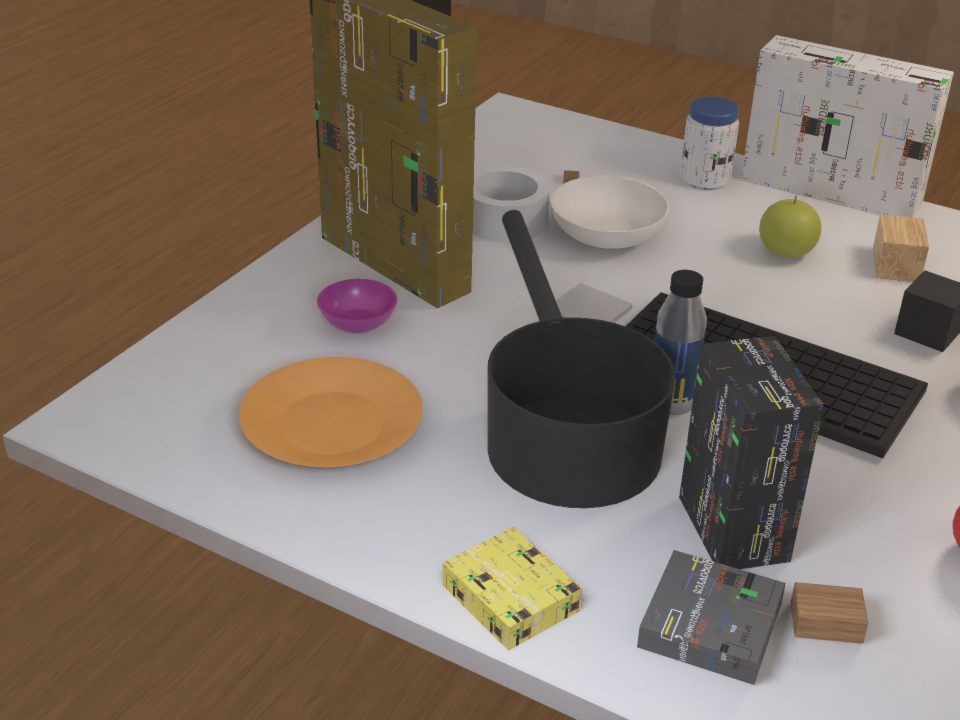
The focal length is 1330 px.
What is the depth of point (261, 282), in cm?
149.2
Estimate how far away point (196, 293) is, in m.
3.125
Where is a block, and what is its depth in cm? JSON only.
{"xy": [900, 248], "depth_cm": 150.2}
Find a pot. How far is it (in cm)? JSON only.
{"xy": [578, 391], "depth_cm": 131.5}
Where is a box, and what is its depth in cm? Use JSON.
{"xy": [749, 451], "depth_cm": 105.2}
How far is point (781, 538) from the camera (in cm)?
111.8
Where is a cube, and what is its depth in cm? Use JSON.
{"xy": [930, 311], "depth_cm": 139.4}
